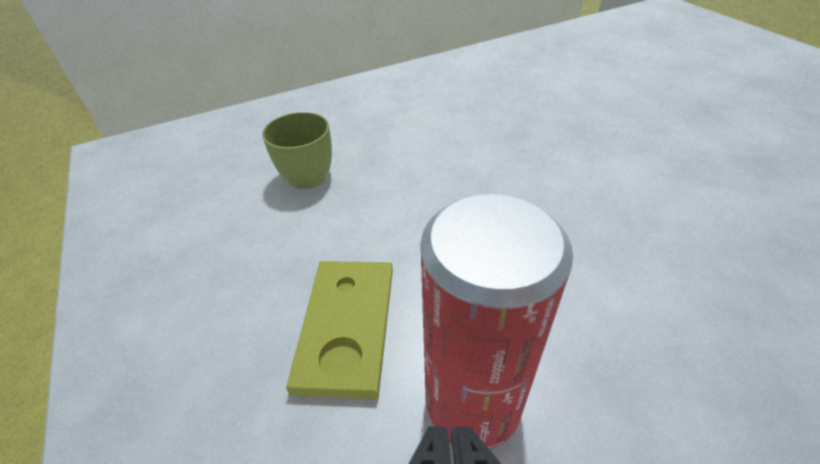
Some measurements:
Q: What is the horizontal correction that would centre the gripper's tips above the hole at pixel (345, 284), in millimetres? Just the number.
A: 142
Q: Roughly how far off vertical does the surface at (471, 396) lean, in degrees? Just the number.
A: 0
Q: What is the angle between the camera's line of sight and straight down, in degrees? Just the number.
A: 45
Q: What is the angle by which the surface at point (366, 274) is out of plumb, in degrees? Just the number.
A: 90
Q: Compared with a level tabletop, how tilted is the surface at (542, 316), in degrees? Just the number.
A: 90
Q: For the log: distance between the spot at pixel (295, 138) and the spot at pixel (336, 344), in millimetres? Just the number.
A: 207
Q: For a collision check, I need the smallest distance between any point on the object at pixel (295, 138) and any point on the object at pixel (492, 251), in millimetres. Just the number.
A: 193
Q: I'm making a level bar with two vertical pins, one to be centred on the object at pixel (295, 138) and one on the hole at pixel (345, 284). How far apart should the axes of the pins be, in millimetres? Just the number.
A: 142
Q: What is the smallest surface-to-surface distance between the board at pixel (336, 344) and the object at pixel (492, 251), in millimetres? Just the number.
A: 26
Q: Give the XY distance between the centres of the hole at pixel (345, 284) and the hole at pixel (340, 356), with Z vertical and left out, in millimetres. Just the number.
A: 54
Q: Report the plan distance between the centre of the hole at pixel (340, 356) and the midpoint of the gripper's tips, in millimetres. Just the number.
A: 95
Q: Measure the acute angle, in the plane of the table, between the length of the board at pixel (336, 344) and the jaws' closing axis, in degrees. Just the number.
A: 87
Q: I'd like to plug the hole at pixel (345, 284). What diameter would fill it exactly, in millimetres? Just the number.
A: 13
